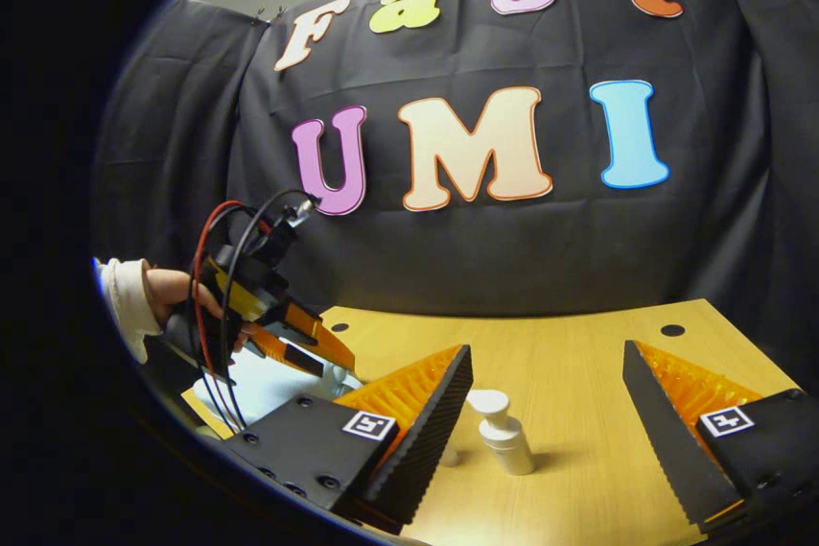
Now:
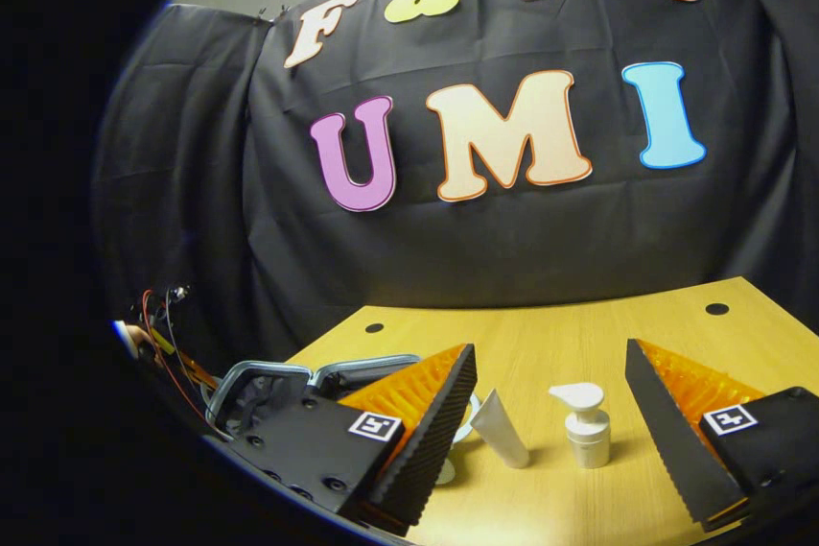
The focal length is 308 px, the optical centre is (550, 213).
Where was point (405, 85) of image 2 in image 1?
[381, 96]
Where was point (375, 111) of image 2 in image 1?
[350, 120]
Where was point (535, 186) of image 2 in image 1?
[496, 200]
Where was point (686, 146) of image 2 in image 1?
[649, 166]
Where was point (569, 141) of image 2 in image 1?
[531, 158]
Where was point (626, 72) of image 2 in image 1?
[594, 90]
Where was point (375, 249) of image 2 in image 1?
[344, 253]
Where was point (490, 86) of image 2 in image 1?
[460, 100]
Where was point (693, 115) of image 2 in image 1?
[659, 135]
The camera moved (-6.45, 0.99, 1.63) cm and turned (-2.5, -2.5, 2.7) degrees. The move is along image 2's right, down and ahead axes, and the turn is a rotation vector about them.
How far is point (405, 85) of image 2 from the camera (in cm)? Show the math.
Match in image 1: (381, 96)
Lens distortion: too large to triangulate
Depth by eye ≈ 67.0 cm
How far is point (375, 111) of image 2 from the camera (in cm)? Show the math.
Match in image 1: (350, 120)
Lens distortion: too large to triangulate
Depth by eye ≈ 64.5 cm
